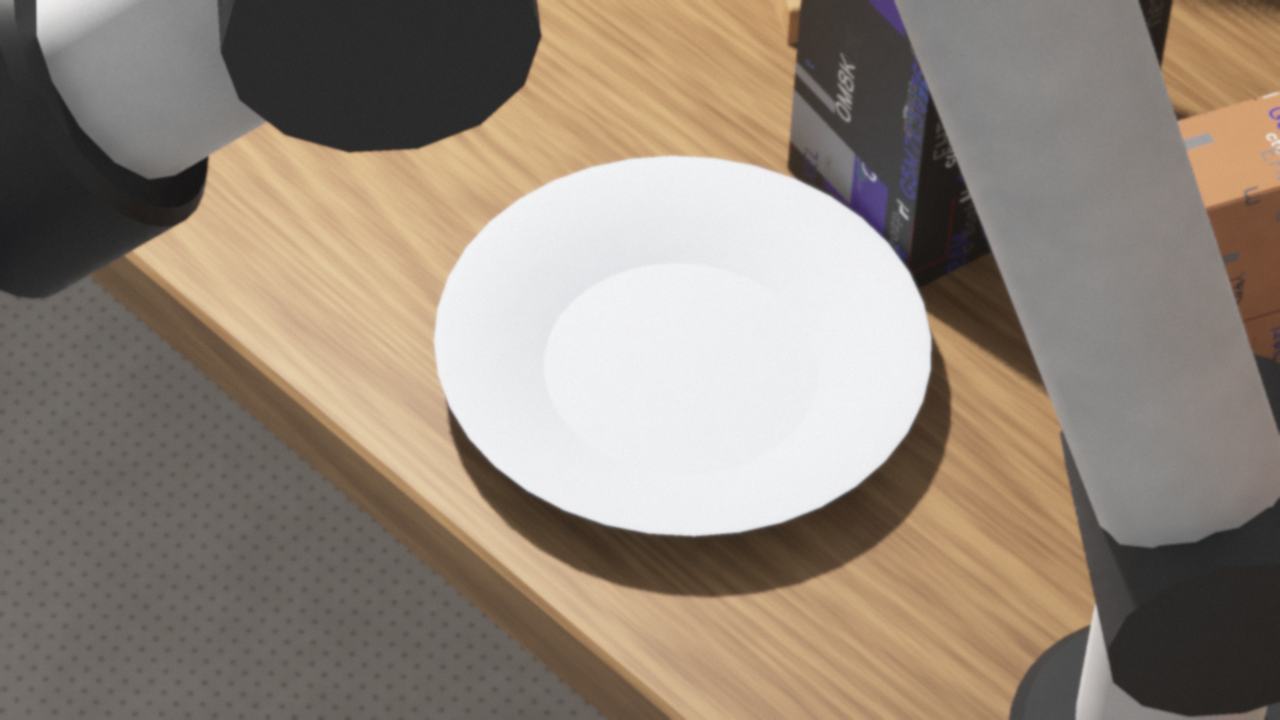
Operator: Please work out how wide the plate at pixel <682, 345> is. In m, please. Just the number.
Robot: 0.15
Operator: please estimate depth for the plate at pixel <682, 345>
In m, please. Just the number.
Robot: 1.27
